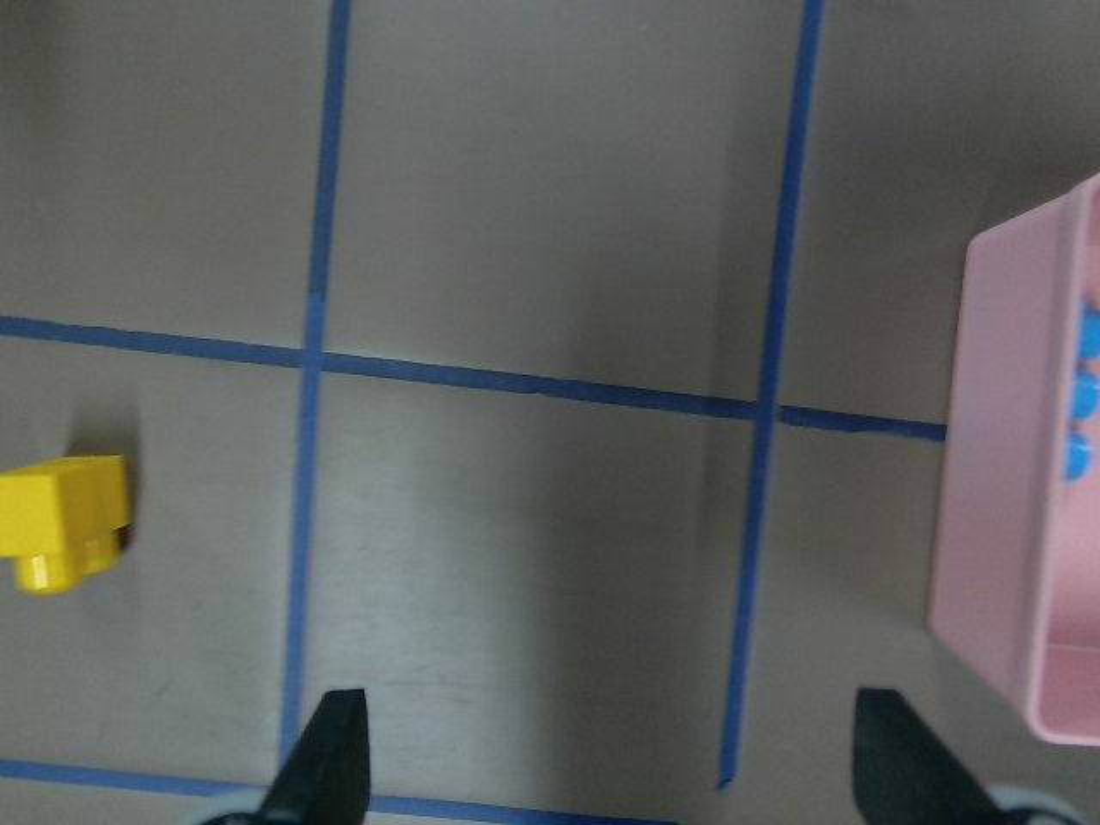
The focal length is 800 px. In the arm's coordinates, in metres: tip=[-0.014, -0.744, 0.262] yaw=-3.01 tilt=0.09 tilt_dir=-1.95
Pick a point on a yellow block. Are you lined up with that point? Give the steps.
Yellow block: at (66, 506)
Going straight down, the gripper lands at: (561, 505)
Error right in the image: about -0.228 m
Error up in the image: about 0.013 m
Image right, in the arm's axes = (cos(yaw), sin(yaw)) = (cos(-3.01), sin(-3.01)) = (-0.991, -0.131)
Image up, in the arm's axes = (-sin(yaw), cos(yaw)) = (0.131, -0.991)
Move = error right * image right + error up * image up = -0.228 * (-0.991, -0.131) + 0.013 * (0.131, -0.991) = (0.228, 0.017) m
New position = tip + move = (-0.014, -0.744) + (0.228, 0.017) = (0.214, -0.727) m
Length of the move = sqrt(0.228^2 + 0.017^2) = 0.229 m
Lined up (within 0.02 m)? 0.229 >= 0.02, so no
